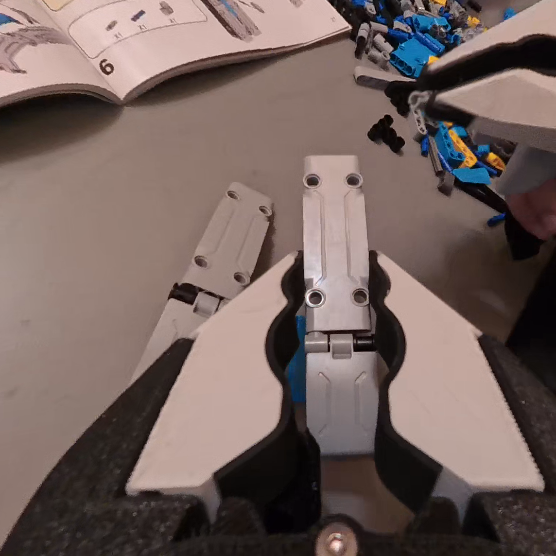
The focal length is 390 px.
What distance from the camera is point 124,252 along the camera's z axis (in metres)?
0.179

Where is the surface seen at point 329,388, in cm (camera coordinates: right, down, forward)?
(1.9, 3.9, 13.4)

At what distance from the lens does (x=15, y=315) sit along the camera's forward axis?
0.158 metres

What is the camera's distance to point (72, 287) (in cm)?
16.7

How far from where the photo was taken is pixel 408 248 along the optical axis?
0.761 ft

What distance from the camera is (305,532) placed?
0.397ft

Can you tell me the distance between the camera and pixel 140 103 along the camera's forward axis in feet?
0.692

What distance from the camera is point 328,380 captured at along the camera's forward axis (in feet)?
0.443

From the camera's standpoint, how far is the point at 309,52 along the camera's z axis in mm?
271

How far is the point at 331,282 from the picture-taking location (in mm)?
140

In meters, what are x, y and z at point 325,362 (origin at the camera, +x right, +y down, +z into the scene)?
(0.018, 0.031, 0.137)

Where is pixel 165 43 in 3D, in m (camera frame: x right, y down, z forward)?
(-0.052, -0.116, 0.213)
